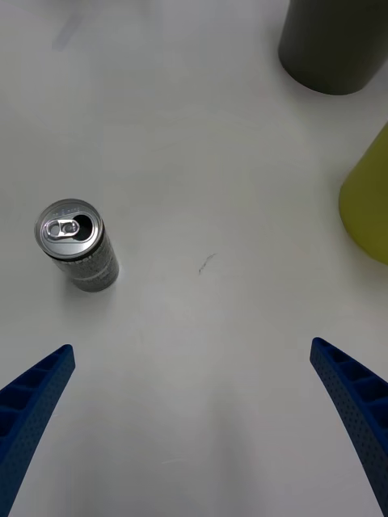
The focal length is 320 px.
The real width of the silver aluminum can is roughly 5.0cm.
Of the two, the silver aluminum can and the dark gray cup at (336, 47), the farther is the dark gray cup.
